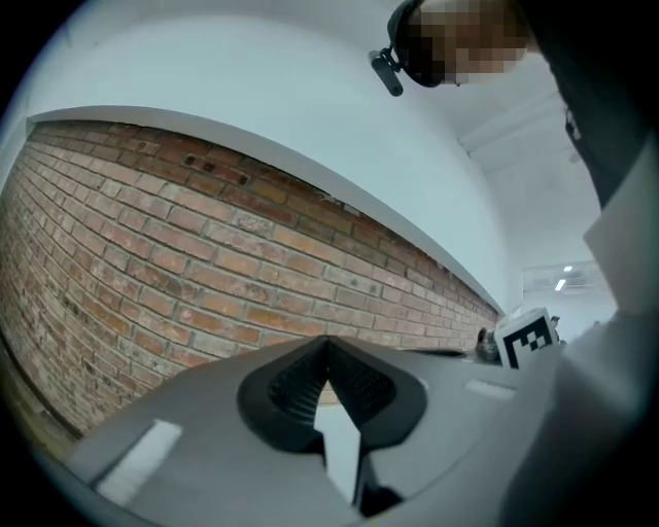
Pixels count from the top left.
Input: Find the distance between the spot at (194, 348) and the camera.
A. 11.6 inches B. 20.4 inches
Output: A
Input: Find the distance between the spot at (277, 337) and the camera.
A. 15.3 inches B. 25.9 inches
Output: A
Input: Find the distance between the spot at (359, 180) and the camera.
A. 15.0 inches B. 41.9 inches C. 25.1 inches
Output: A
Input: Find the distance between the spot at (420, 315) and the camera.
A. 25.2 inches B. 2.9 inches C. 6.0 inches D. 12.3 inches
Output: A
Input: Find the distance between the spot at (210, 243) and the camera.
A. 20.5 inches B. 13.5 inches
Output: B
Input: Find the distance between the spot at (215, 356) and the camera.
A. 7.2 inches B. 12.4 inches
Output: B
